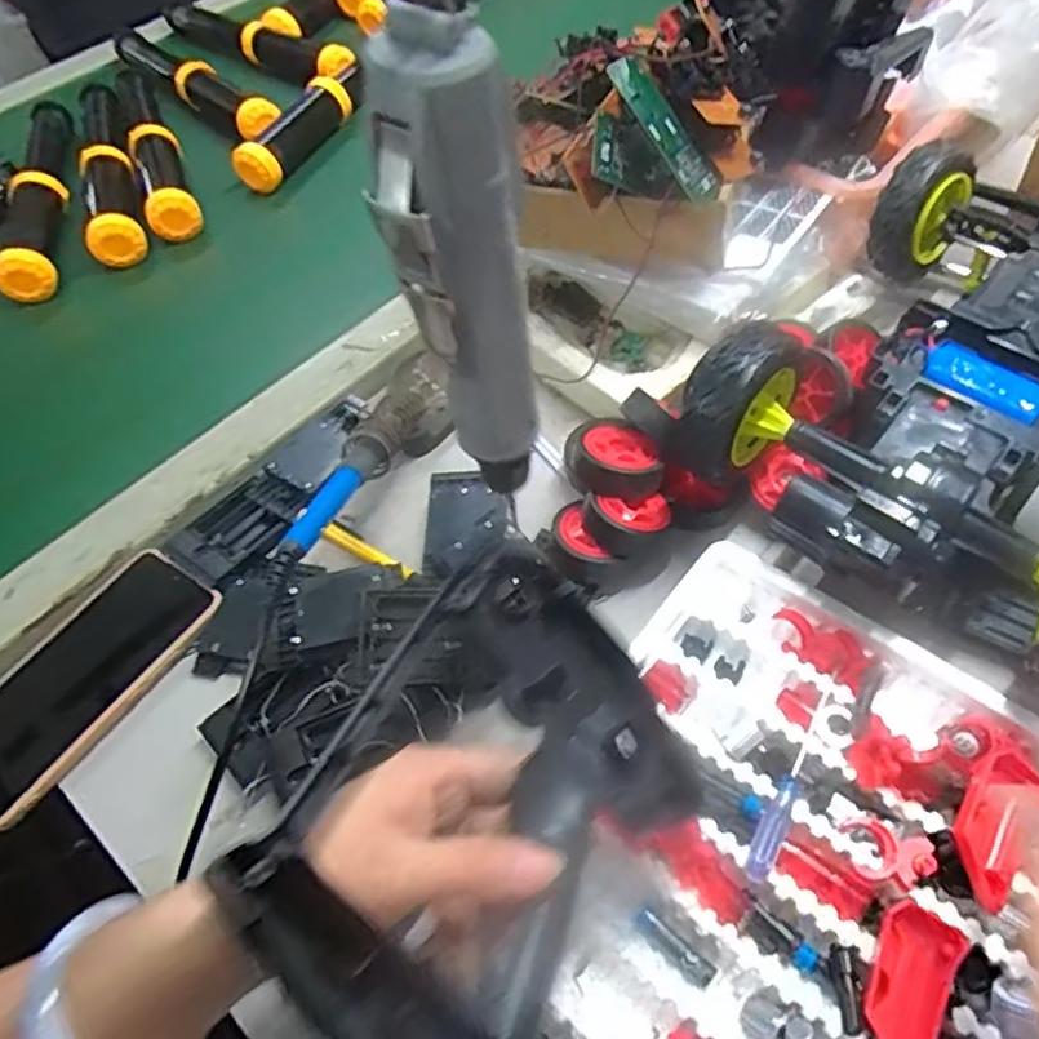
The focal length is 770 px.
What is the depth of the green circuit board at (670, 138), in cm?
47.8
